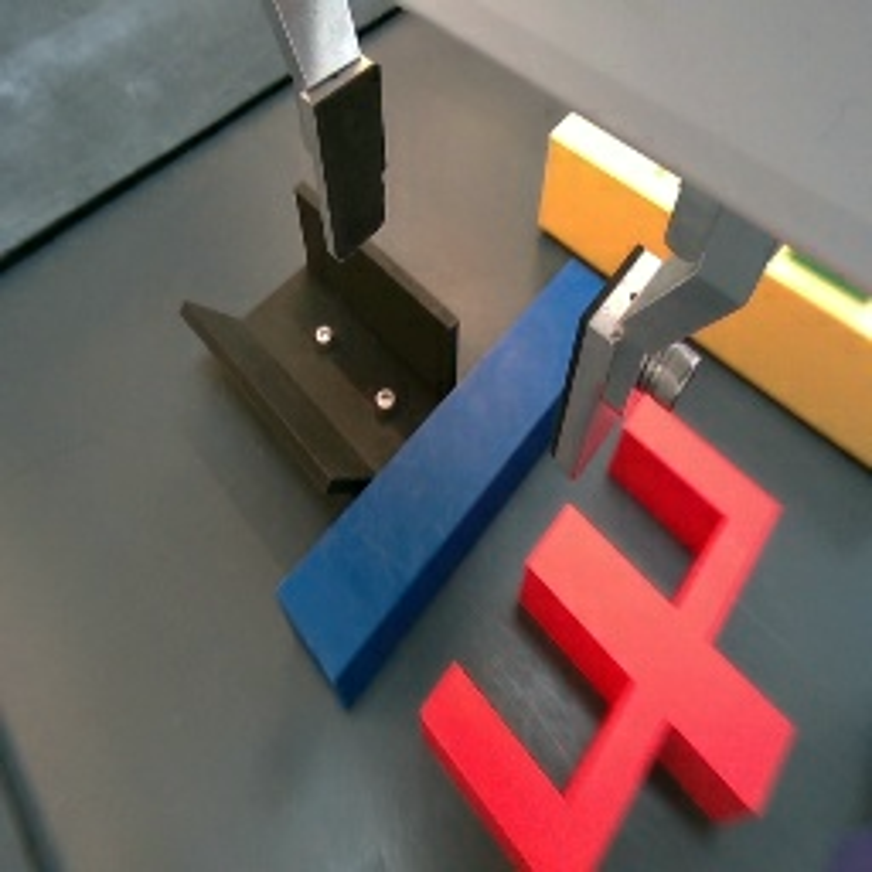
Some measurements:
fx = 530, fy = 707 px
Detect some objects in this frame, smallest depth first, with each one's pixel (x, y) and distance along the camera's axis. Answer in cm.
red plastic block: [672, 696]; 19.5 cm
blue rectangular block: [352, 597]; 20.6 cm
yellow block: [805, 342]; 25.9 cm
black metal bracket: [345, 359]; 29.8 cm

